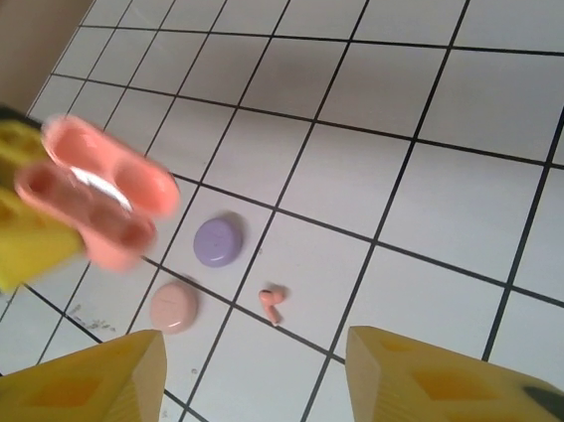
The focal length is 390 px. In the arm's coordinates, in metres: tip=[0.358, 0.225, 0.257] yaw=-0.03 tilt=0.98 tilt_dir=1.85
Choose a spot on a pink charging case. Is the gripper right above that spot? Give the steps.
Pink charging case: at (117, 233)
Where the gripper would land: (388, 378)
Gap right in the picture ≈ -0.071 m
Gap up in the picture ≈ 0.050 m
Picture right, in the arm's axes = (cos(yaw), sin(yaw)) = (cos(-0.03), sin(-0.03)) = (1.000, -0.030)
Picture up, in the arm's axes = (-sin(yaw), cos(yaw)) = (0.030, 1.000)
Move = gap right × picture right + gap up × picture up = -0.071 × (1.000, -0.030) + 0.050 × (0.030, 1.000) = (-0.069, 0.052) m
New position = tip + move = (0.358, 0.225) + (-0.069, 0.052) = (0.289, 0.277) m
Length of the move = √((-0.069)² + 0.052²) = 0.086 m
Lined up (within 0.02 m)? 0.086 ≥ 0.02, so no
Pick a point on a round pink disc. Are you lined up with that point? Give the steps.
Round pink disc: at (174, 304)
Where the gripper would land: (388, 378)
Gap right in the picture ≈ -0.182 m
Gap up in the picture ≈ 0.069 m
Picture right, in the arm's axes = (cos(yaw), sin(yaw)) = (cos(-0.03), sin(-0.03)) = (1.000, -0.030)
Picture up, in the arm's axes = (-sin(yaw), cos(yaw)) = (0.030, 1.000)
Move = gap right × picture right + gap up × picture up = -0.182 × (1.000, -0.030) + 0.069 × (0.030, 1.000) = (-0.180, 0.074) m
New position = tip + move = (0.358, 0.225) + (-0.180, 0.074) = (0.178, 0.299) m
Length of the move = √((-0.180)² + 0.074²) = 0.195 m
Lined up (within 0.02 m)? 0.195 ≥ 0.02, so no
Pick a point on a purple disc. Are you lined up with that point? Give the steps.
Purple disc: at (219, 238)
Where the gripper would land: (388, 378)
Gap right in the picture ≈ -0.133 m
Gap up in the picture ≈ 0.126 m
Picture right, in the arm's axes = (cos(yaw), sin(yaw)) = (cos(-0.03), sin(-0.03)) = (1.000, -0.030)
Picture up, in the arm's axes = (-sin(yaw), cos(yaw)) = (0.030, 1.000)
Move = gap right × picture right + gap up × picture up = -0.133 × (1.000, -0.030) + 0.126 × (0.030, 1.000) = (-0.129, 0.130) m
New position = tip + move = (0.358, 0.225) + (-0.129, 0.130) = (0.229, 0.355) m
Length of the move = √((-0.129)² + 0.130²) = 0.183 m
Lined up (within 0.02 m)? 0.183 ≥ 0.02, so no
